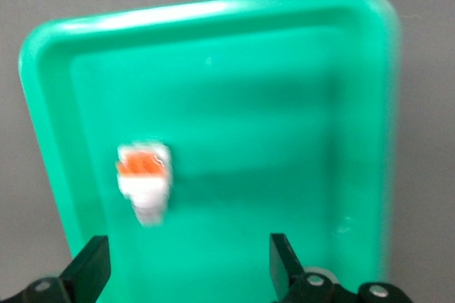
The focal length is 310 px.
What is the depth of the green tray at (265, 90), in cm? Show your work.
Physical size ≈ 26.3 cm
Edge pixels: (52, 187), (391, 142)
Size in pixels = √((391 - 52)² + (187 - 142)²) = 342 px
Depth = focal length × physical size / size in pixels = 310 × 26.3 / 342 = 23.8 cm
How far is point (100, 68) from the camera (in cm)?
24.5
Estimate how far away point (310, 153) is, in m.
0.259
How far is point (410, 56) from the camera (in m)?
0.235
